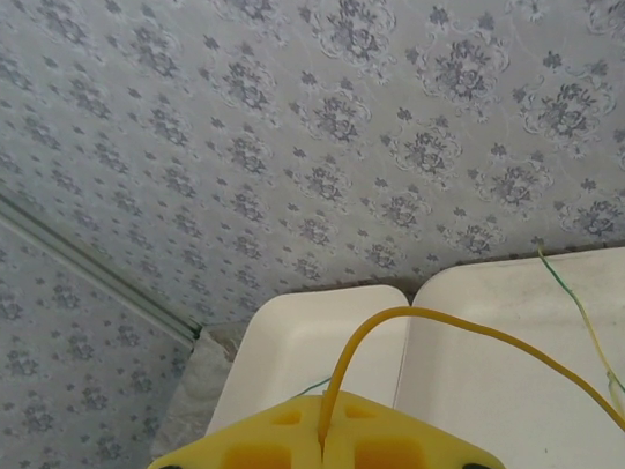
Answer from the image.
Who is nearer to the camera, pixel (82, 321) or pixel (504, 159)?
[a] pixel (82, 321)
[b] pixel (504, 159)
b
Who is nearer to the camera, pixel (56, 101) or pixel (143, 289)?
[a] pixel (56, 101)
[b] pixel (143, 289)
a
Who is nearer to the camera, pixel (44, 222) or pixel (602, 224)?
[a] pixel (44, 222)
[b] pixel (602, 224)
b
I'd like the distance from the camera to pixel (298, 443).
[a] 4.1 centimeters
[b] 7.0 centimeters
b
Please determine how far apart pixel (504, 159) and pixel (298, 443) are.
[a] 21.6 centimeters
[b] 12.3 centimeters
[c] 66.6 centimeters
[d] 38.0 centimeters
d
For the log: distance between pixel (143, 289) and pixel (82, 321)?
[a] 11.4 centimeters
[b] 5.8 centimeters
a
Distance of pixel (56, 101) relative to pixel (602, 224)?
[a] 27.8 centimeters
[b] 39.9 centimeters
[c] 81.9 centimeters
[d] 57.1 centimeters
d
